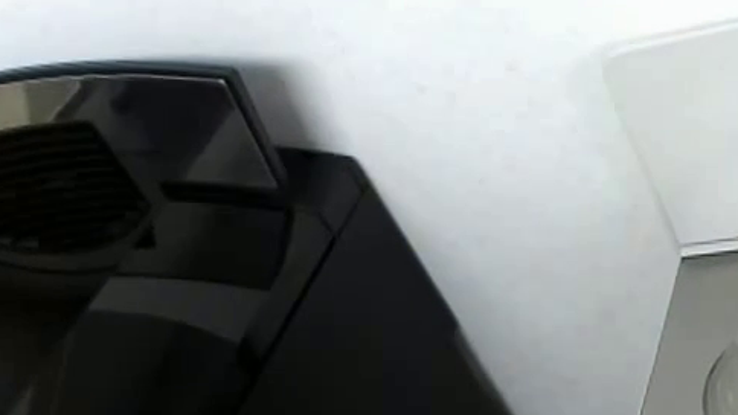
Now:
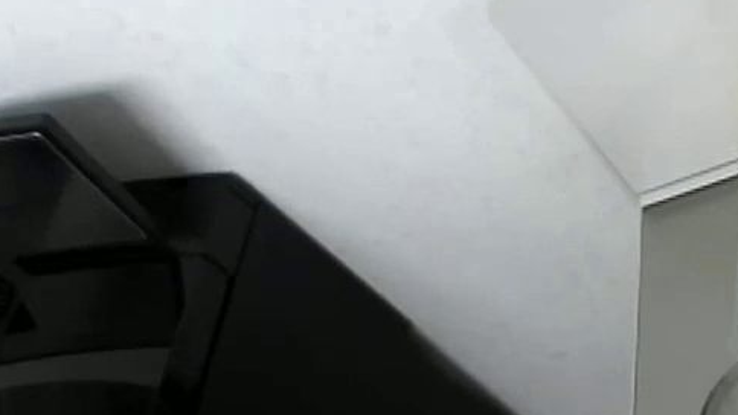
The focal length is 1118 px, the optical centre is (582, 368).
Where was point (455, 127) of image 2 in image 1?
[545, 160]
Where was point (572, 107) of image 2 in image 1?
[647, 160]
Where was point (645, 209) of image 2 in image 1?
[684, 260]
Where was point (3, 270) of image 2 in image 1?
[148, 189]
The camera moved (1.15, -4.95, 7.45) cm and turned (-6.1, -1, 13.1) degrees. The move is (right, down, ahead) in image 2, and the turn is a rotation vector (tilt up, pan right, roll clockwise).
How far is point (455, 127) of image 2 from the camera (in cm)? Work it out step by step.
In image 1: (545, 160)
Lens distortion: small
Without the rotation = (545, 160) rotated by (6.1, 1, -13.1) degrees = (503, 47)
Shift in y = 47 - 127 = -80 px
Pixels from centre = 47 - 368 = -321 px
Depth = (focal length * move down - pixels from centre * move ahead) / shift = (1118 * (-4.95) - (-321) * 7.45) / (-80) = (-5534.1 - (-2391.45)) / (-80) = -3142.65 / (-80) = 39.3 cm
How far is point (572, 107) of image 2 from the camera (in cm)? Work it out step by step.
In image 1: (647, 160)
Lens distortion: small
Without the rotation = (647, 160) rotated by (6.1, 1, -13.1) degrees = (604, 23)
Shift in y = 23 - 107 = -84 px
Pixels from centre = 23 - 368 = -345 px
Depth = (focal length * move down - pixels from centre * move ahead) / shift = (1118 * (-4.95) - (-345) * 7.45) / (-84) = (-5534.1 - (-2570.25)) / (-84) = -2963.85 / (-84) = 35.3 cm
